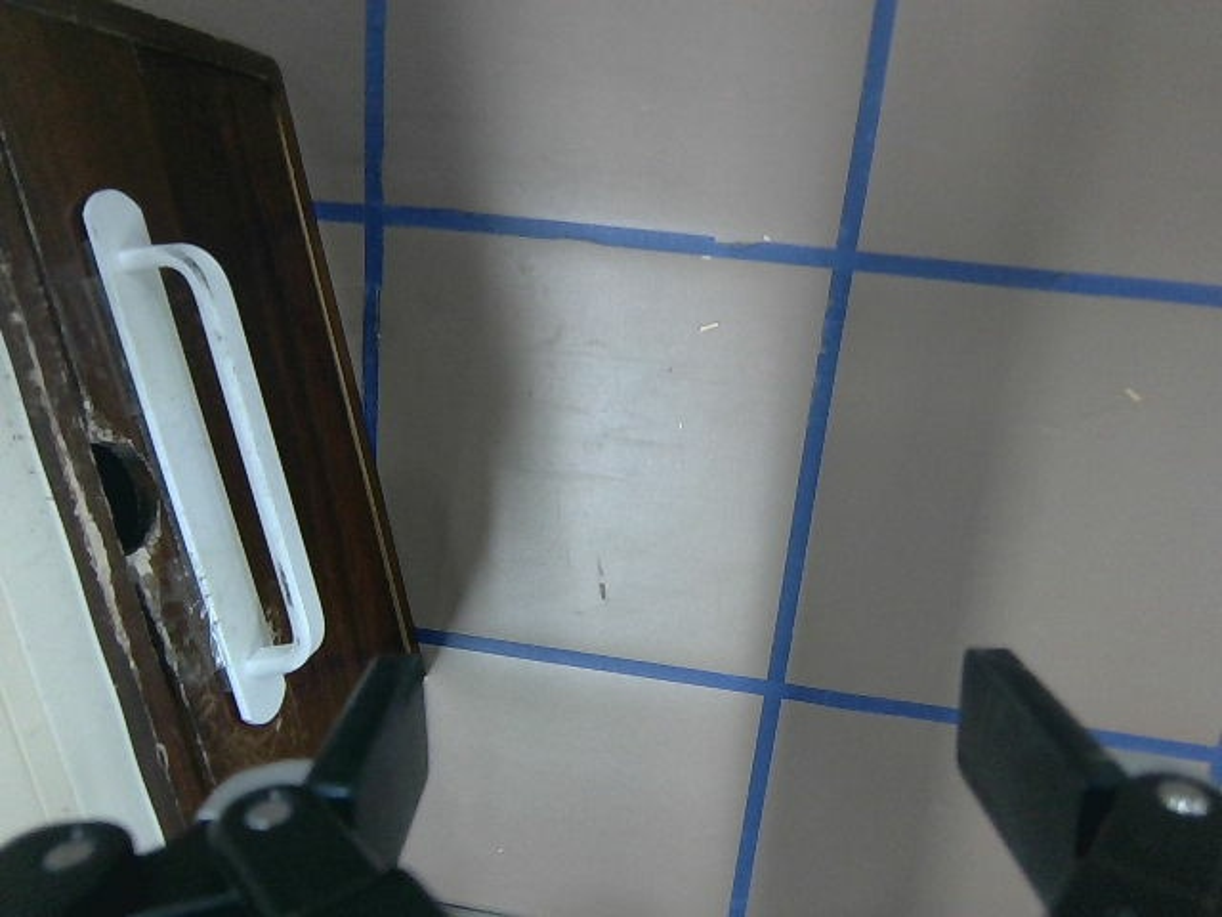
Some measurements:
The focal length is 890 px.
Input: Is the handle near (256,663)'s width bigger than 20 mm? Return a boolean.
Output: True
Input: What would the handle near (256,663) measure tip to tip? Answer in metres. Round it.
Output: About 0.16 m.
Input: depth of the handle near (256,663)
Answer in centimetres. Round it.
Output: About 34 cm.
